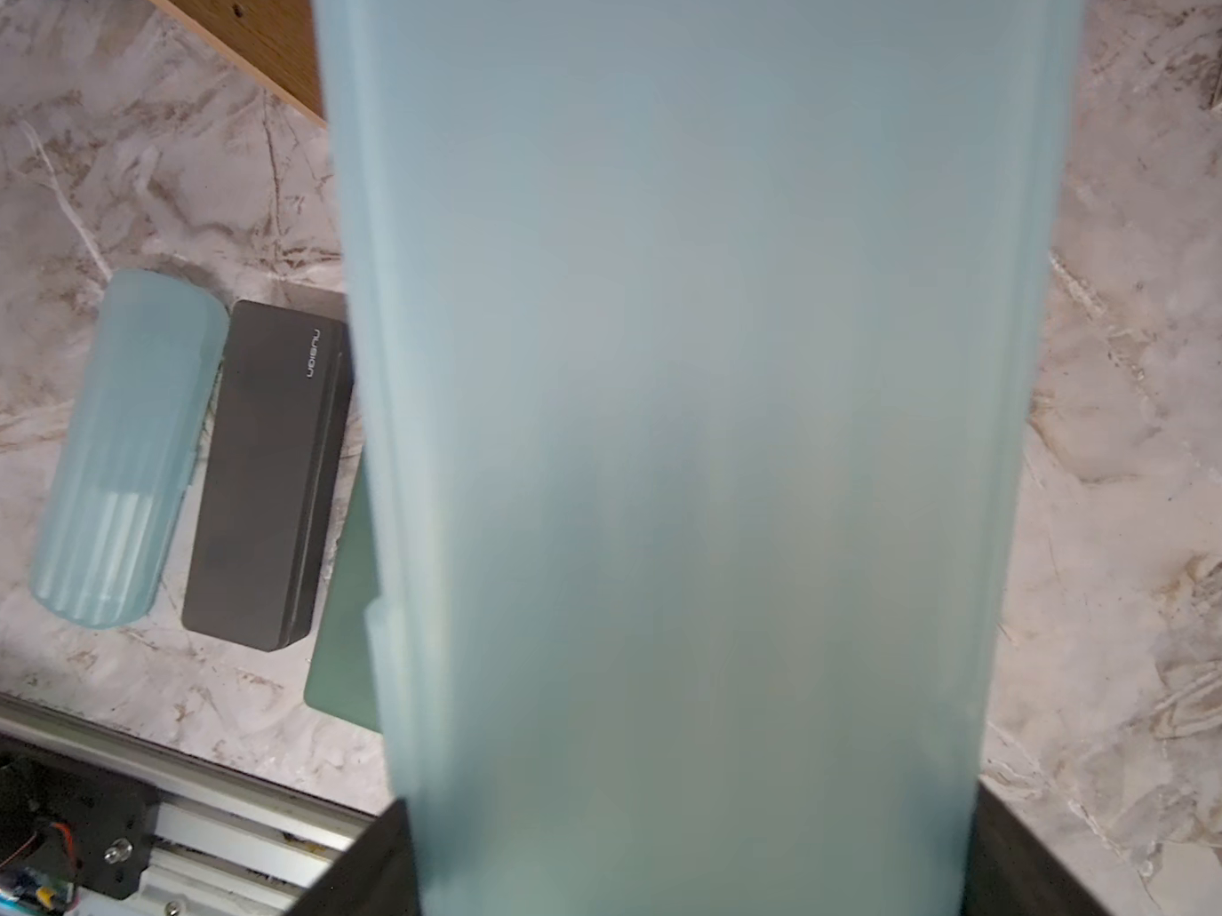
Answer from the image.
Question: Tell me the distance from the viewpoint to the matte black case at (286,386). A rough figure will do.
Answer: In camera coordinates, the matte black case at (286,386) has a depth of 370mm.

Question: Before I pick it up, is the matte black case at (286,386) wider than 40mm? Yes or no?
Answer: yes

